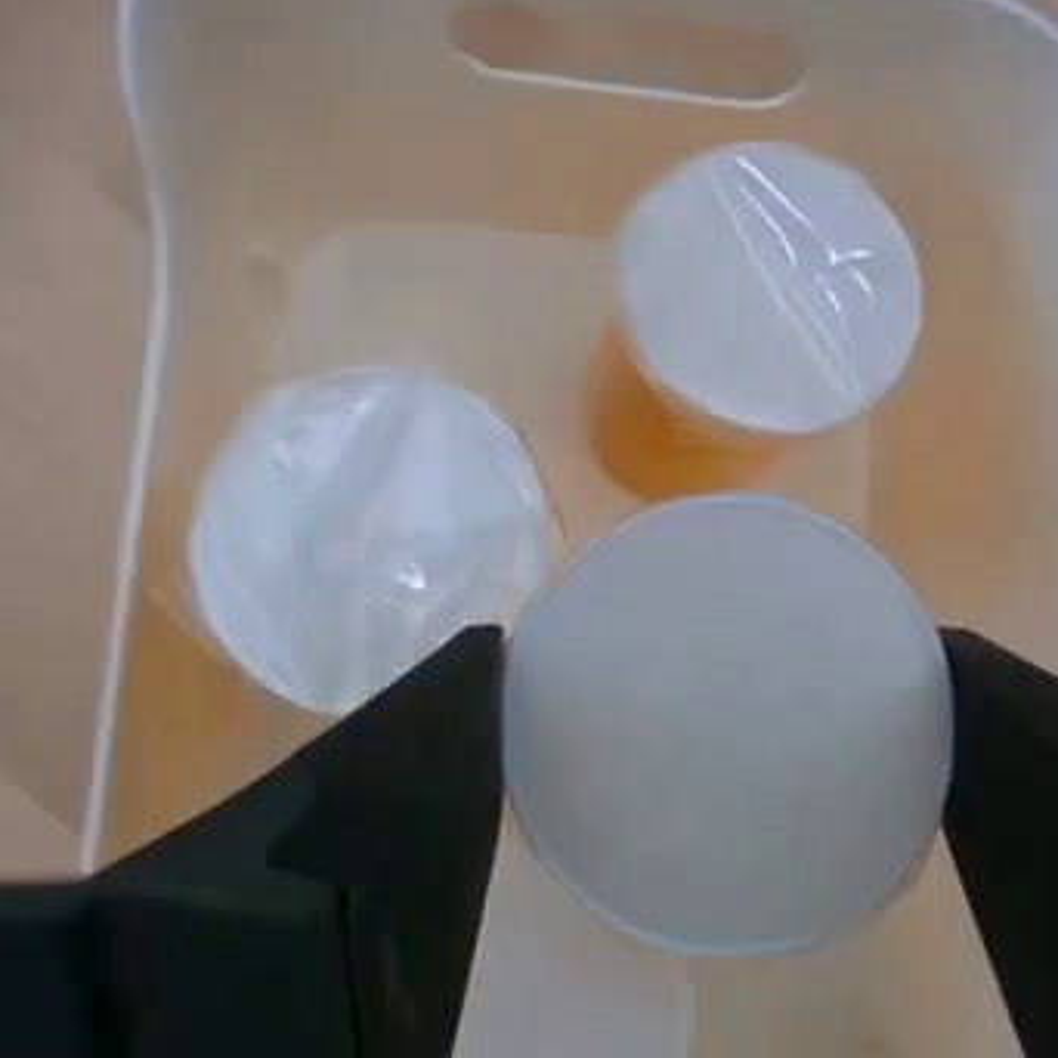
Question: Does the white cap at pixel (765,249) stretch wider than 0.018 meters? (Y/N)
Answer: Y

